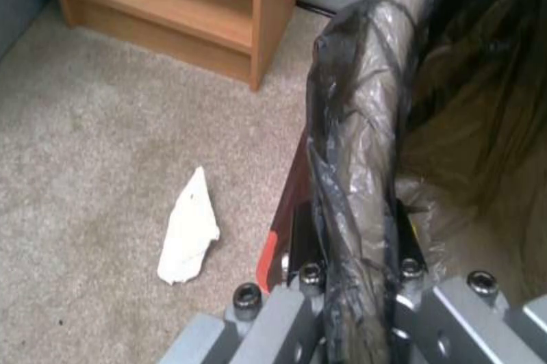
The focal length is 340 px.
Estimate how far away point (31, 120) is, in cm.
52.5
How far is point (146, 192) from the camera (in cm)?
49.7
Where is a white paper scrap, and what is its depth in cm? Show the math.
Location: (194, 230)
Endpoints: (169, 221), (219, 233)
Size in pixels = √((219 - 169)² + (233 - 221)²) = 51 px
Physical size ≈ 6.8 cm
Depth = focal length × physical size / size in pixels = 340 × 6.8 / 51 = 45.3 cm
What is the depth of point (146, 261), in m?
0.442
